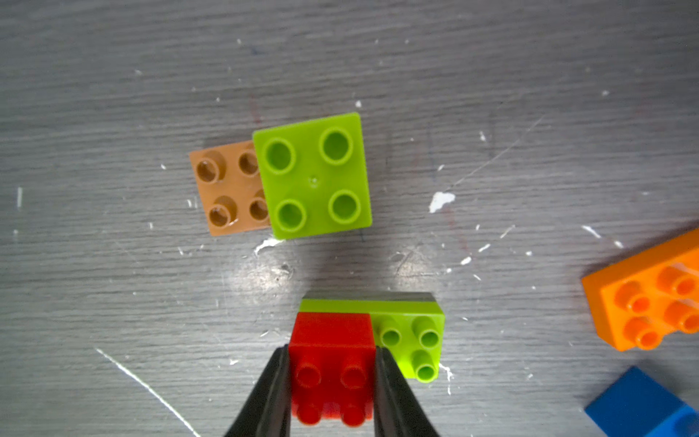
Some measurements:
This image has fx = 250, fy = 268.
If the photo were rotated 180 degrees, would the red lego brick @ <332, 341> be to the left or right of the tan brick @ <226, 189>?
left
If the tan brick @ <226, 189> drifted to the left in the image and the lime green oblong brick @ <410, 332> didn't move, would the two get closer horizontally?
no
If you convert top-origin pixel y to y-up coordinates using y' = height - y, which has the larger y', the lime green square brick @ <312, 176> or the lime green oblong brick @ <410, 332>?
the lime green square brick
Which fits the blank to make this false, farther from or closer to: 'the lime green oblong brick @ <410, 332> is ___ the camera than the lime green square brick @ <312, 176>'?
closer to
